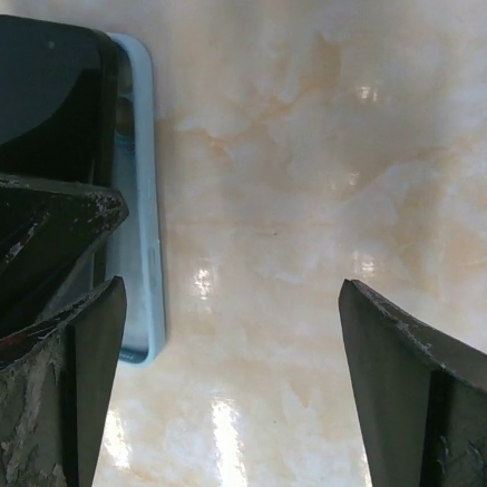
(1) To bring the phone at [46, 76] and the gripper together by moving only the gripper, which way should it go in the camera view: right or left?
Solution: left
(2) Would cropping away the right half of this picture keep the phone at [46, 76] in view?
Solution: yes
